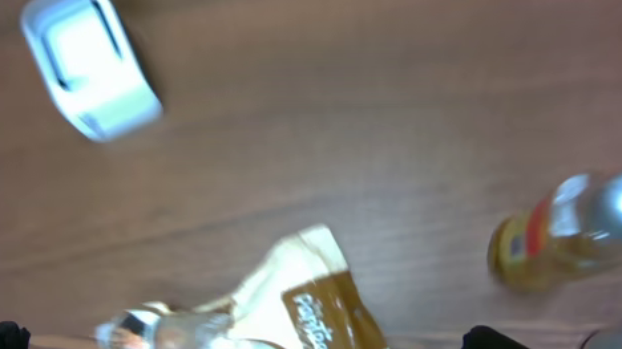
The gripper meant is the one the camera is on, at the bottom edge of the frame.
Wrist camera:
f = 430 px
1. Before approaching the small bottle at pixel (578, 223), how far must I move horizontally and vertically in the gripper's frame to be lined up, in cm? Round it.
It's 17 centimetres right and 4 centimetres down.
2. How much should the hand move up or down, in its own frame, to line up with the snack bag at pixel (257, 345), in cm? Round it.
It's 18 centimetres down.
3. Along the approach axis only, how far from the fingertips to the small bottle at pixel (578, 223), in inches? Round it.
5 inches forward.
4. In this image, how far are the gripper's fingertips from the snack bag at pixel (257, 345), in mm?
Close to 256 millimetres.
